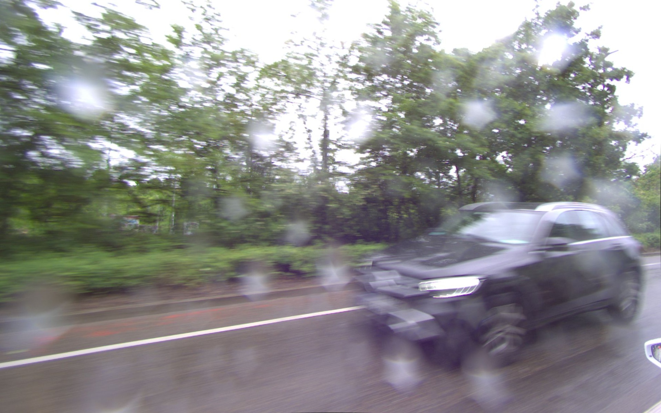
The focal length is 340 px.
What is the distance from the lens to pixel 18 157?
5629mm

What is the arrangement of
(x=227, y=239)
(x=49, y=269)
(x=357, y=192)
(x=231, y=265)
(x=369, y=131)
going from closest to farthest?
(x=49, y=269) → (x=231, y=265) → (x=227, y=239) → (x=357, y=192) → (x=369, y=131)

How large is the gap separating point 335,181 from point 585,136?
7.94 m

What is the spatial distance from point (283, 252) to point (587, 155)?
1099 cm

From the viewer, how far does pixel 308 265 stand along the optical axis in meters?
6.60

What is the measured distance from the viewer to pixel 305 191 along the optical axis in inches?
363

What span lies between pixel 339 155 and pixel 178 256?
6044 millimetres

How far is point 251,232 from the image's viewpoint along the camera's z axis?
7.30 meters

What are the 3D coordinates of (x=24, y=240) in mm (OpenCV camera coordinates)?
(-5246, 517, 5765)

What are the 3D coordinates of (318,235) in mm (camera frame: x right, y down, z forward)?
(-375, 665, 8751)

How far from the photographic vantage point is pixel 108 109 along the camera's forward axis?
638 cm

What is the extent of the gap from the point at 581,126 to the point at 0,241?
13.6m

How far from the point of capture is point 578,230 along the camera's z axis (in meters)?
4.79

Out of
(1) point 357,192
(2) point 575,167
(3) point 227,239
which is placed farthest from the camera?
(2) point 575,167

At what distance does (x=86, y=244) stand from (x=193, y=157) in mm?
2340

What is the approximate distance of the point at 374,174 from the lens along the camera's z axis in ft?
29.0

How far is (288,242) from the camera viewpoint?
23.9 ft

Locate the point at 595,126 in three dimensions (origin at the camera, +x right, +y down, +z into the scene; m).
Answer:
(8.01, -2.42, 10.34)

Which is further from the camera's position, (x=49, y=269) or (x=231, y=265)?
(x=231, y=265)

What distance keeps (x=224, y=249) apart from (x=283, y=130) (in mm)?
6532

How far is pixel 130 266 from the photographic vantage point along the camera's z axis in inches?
204

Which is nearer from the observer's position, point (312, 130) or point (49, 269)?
point (49, 269)

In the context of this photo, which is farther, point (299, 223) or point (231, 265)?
point (299, 223)
